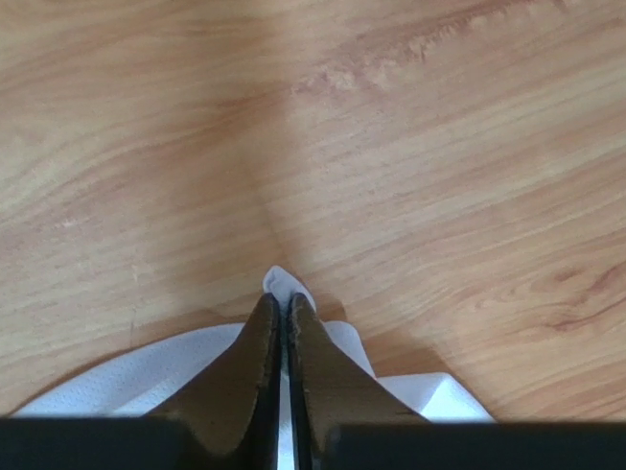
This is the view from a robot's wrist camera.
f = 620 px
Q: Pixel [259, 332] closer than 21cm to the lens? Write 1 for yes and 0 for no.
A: 1
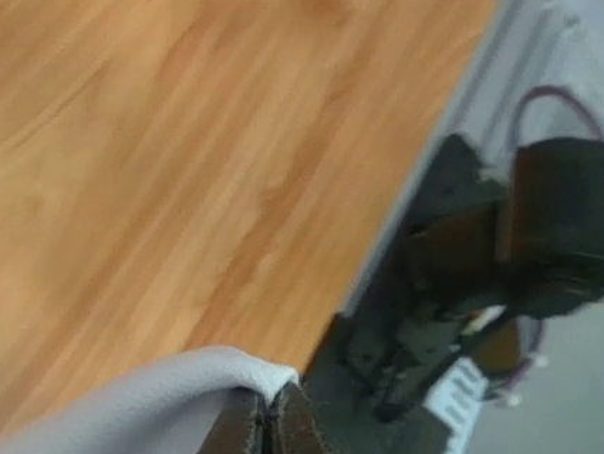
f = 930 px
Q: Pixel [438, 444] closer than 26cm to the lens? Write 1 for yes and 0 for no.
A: 0
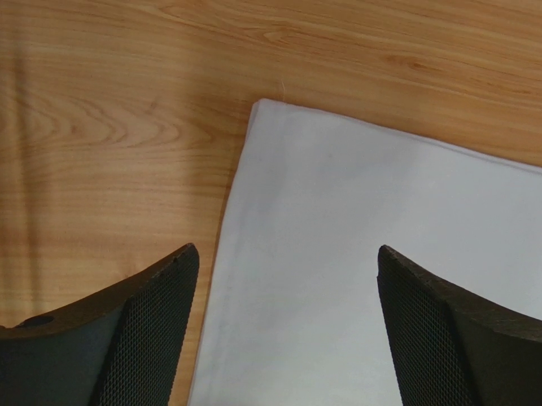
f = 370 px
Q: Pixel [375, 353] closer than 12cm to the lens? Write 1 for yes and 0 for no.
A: 0
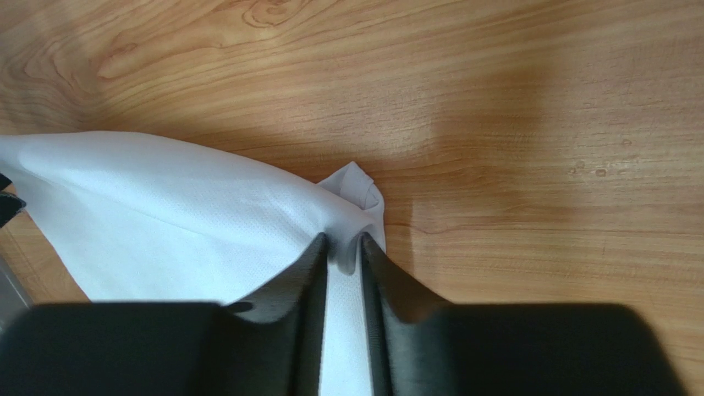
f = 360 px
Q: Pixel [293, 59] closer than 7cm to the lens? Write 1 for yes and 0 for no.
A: 0
